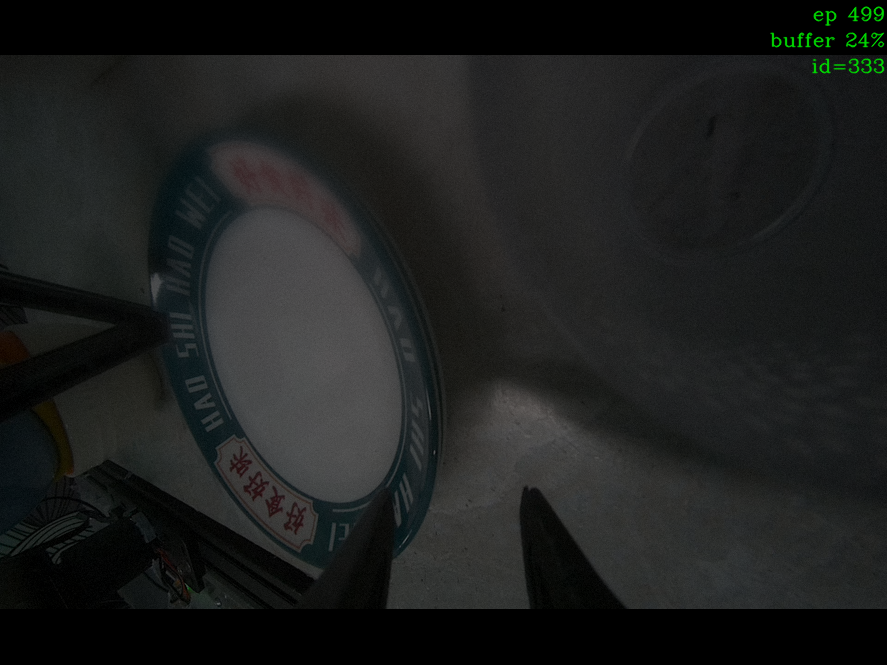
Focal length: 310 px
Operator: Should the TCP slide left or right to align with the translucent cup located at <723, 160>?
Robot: I'd say right.
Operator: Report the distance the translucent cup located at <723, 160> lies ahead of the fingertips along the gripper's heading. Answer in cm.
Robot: 2.9cm ahead.
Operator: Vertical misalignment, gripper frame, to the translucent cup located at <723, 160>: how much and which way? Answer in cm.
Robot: Estimate: 8.8cm up.
